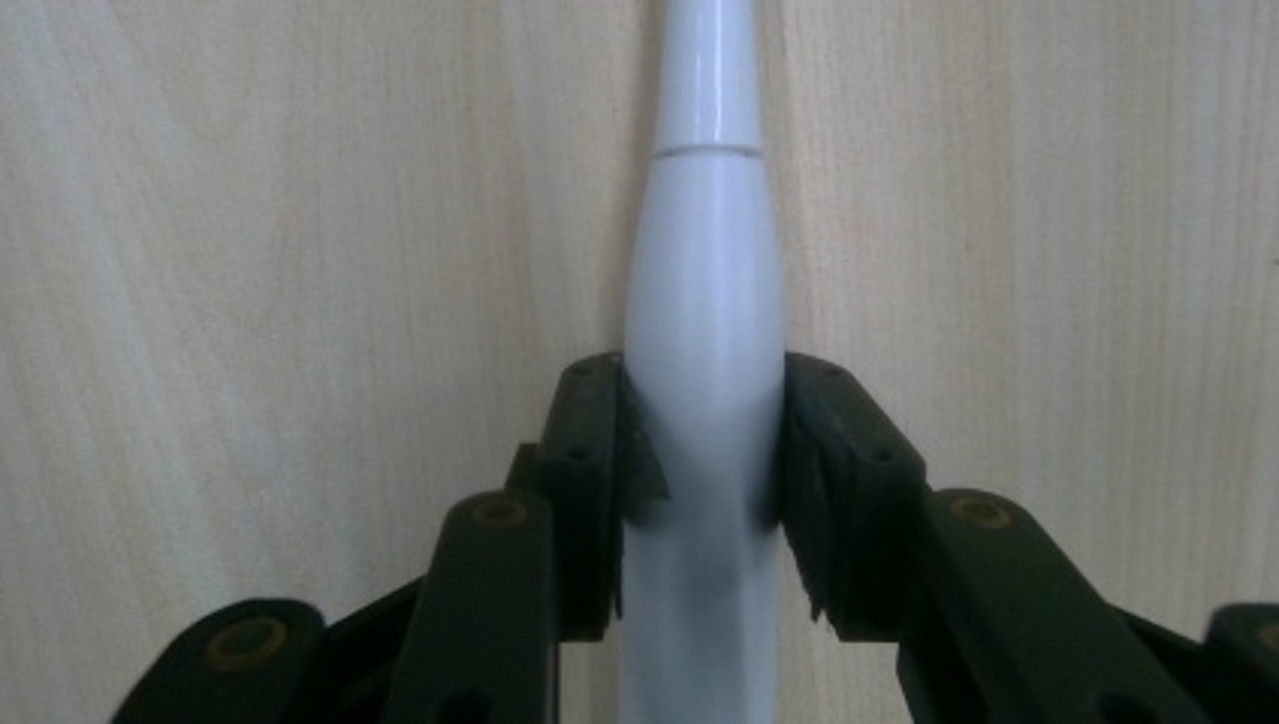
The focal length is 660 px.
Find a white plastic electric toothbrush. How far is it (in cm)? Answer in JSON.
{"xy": [707, 303], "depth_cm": 8.0}
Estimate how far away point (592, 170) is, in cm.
10.8
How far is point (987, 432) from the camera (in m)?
0.119
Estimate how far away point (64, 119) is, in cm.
10.3
